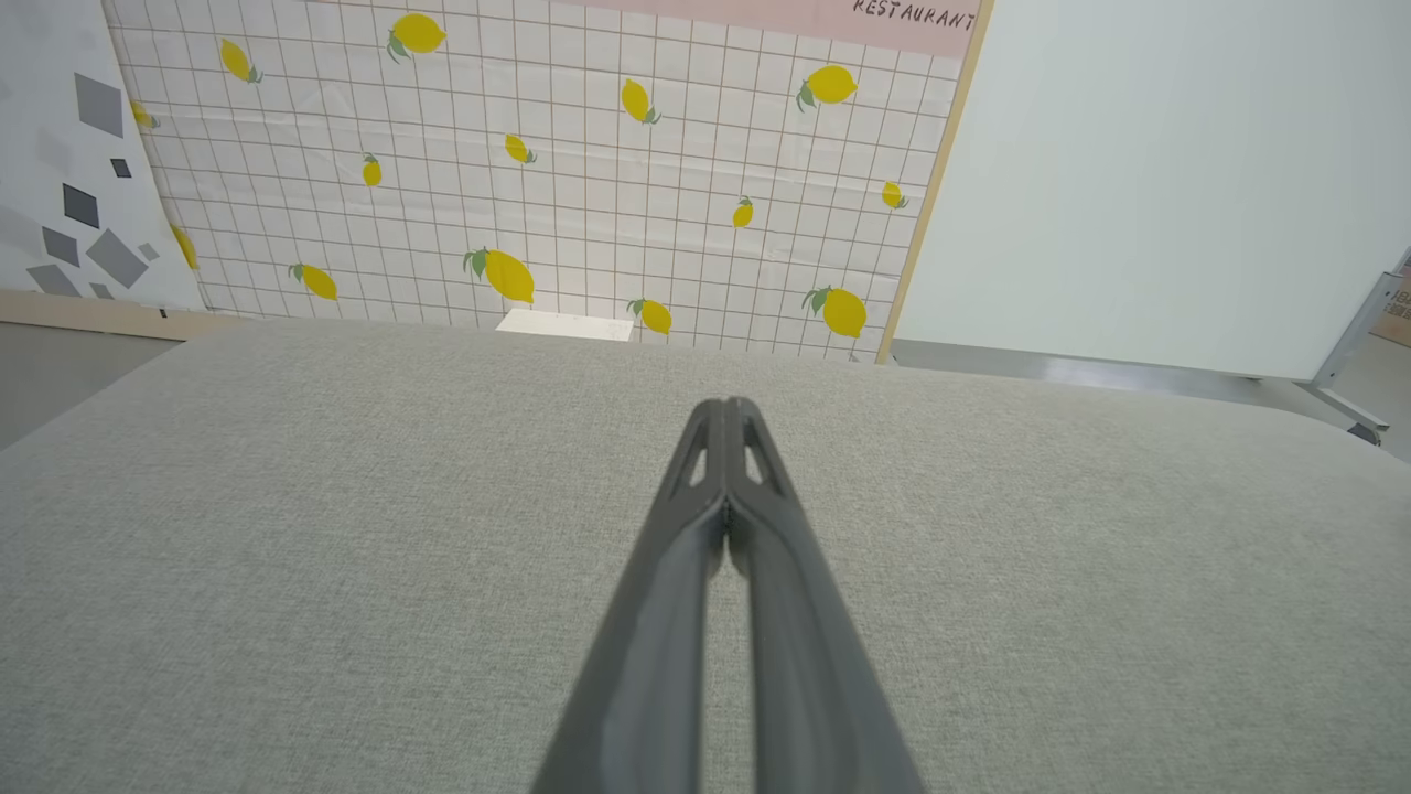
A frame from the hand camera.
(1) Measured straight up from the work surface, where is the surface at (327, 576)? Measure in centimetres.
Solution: 0.0 centimeters
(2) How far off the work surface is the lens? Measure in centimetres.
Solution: 20.8 centimeters
